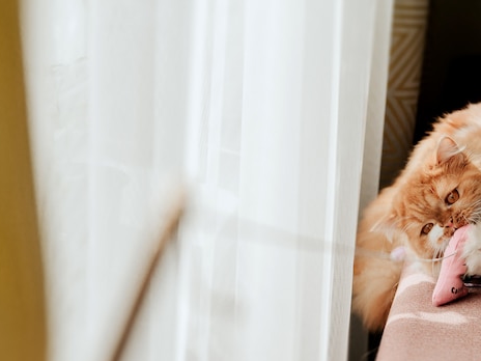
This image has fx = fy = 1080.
What's the z-distance of the pink toy mouse at (x=452, y=271) from the camera?
a. 2.194 m
b. 1.084 m
c. 8.986 m
d. 4.440 m
b
